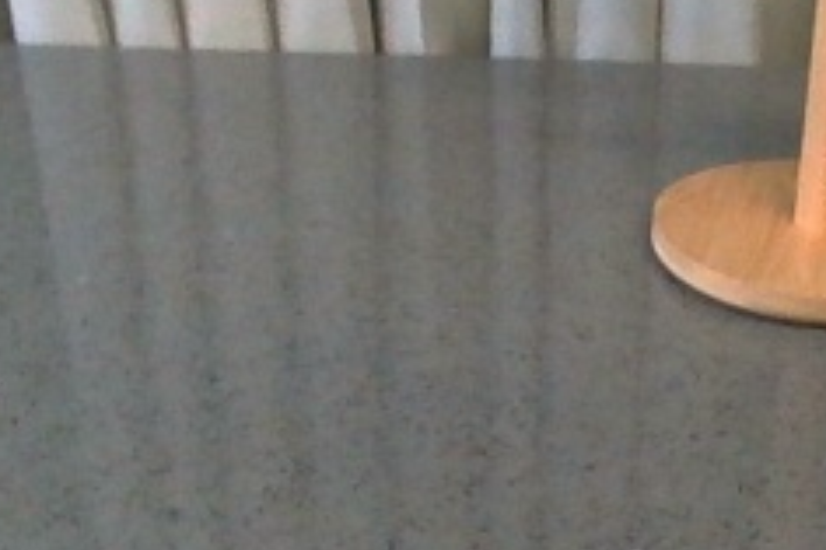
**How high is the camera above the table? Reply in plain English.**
The lens's height over the table is 0.220 m.

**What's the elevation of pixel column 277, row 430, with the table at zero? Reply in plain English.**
Relative to the table, the height of pixel column 277, row 430 is 0.000 m.

